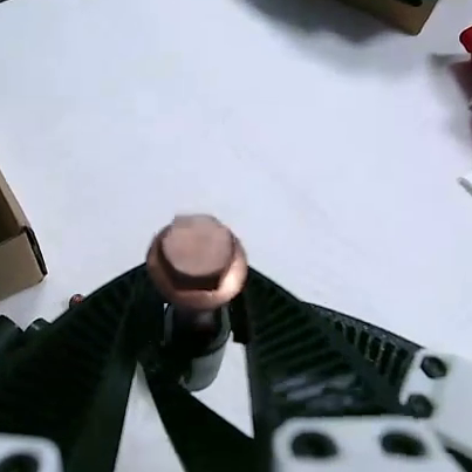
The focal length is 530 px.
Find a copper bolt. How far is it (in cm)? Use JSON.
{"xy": [197, 266], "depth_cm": 10.8}
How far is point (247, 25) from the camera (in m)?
0.43
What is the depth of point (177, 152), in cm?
35.0
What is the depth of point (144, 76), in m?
0.39
